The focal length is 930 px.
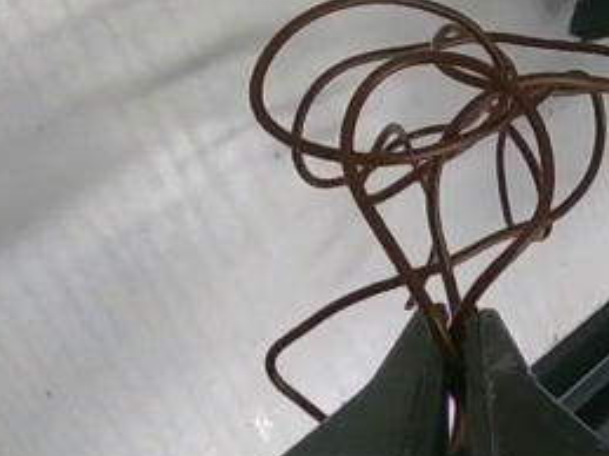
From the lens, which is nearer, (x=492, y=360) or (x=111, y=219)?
(x=492, y=360)

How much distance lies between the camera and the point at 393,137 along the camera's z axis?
0.742 feet

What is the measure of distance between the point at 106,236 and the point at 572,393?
0.161 metres

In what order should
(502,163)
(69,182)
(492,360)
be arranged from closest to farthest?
(492,360)
(69,182)
(502,163)

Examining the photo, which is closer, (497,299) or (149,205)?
(149,205)

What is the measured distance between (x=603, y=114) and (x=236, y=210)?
11.4 cm

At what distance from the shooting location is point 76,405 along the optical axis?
20.4 cm

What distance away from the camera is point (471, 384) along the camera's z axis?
0.348 feet

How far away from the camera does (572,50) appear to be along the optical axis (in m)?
0.242

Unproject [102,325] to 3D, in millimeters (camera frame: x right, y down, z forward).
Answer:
(-41, 20, 203)

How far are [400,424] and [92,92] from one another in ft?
0.387

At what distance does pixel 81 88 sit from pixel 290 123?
0.047m

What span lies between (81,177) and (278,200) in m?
0.045

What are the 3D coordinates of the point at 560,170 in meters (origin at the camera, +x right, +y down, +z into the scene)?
(0.074, -0.017, 0.258)

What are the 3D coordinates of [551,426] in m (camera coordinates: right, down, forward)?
(0.025, 0.020, 0.091)

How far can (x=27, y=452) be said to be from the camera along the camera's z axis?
0.202m

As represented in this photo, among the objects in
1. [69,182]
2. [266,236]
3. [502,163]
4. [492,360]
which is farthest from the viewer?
[502,163]

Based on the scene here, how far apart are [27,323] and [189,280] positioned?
34 mm

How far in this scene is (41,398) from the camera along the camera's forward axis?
20.0 centimetres

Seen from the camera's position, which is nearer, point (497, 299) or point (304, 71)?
point (304, 71)

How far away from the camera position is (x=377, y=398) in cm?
10.3

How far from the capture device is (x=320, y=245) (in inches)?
8.85

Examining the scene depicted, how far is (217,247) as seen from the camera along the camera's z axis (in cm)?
21.1
